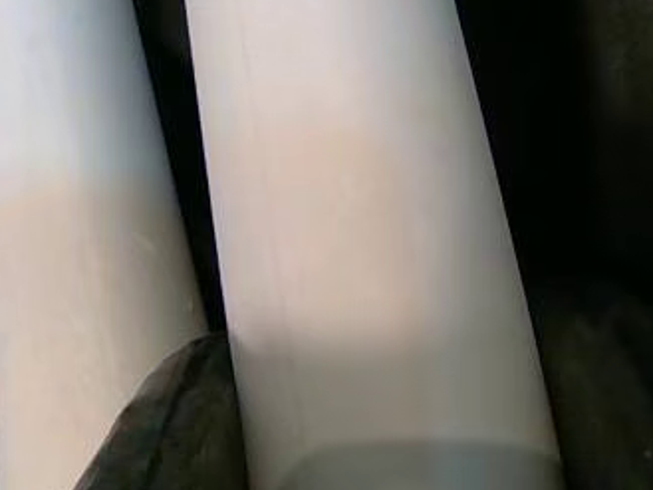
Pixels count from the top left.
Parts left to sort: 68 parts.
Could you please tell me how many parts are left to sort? There are 68 parts left to sort.
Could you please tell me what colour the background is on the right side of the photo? The background on the right side is very dark, close to black.
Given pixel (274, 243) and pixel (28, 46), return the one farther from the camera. pixel (28, 46)
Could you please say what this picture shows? It is a close-up of two pale, long, smooth objects side by side, with dark shapes around them.
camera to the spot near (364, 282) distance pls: 3 inches
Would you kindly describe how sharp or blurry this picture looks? Rather soft and blurry.
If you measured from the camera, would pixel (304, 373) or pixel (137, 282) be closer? pixel (304, 373)
